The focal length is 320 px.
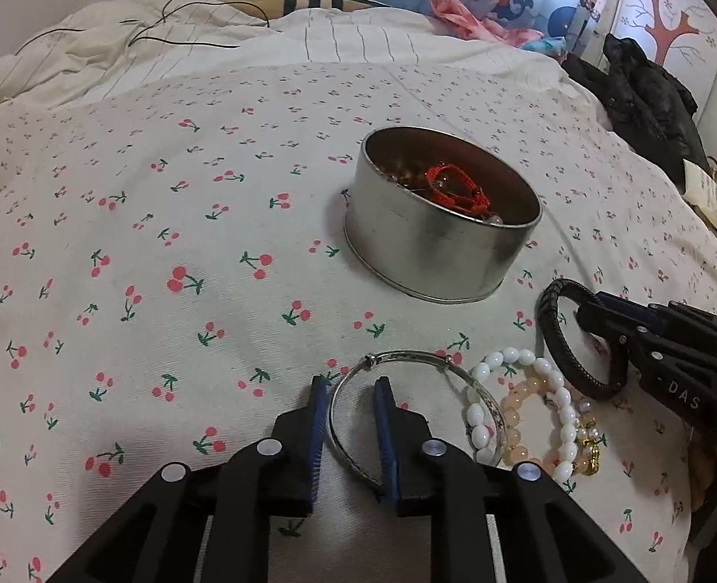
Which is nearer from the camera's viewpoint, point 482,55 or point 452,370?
point 452,370

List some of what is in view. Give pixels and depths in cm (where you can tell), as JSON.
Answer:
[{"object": "round metal tin", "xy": [429, 261], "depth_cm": 13.2}, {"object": "gold charm", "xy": [585, 456], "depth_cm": 10.1}, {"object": "black jacket", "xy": [649, 103]}, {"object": "white bead bracelet", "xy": [516, 357]}, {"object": "rumpled cream duvet", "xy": [220, 59], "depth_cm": 36.9}, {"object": "peach bead bracelet", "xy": [516, 420]}]

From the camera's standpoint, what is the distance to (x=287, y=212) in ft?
0.537

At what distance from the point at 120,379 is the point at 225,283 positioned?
6.4 centimetres

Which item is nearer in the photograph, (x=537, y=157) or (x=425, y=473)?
(x=425, y=473)

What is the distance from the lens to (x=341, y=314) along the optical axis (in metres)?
0.133

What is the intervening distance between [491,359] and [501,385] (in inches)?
0.50

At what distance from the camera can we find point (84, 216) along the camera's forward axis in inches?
5.44

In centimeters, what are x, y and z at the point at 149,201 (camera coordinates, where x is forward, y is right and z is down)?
(15.3, -12.4, -5.6)

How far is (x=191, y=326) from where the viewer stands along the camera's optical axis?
11.8 cm

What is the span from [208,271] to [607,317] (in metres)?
0.217

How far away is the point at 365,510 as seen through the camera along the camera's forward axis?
85mm

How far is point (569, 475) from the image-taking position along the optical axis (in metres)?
0.093

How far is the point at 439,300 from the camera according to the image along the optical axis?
0.147 m

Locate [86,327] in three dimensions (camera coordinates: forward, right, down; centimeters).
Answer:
(10.7, -12.8, 1.5)

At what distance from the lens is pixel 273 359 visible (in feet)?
0.383

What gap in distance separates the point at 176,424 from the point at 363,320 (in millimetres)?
87

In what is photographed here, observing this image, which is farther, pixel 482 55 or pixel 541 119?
pixel 482 55
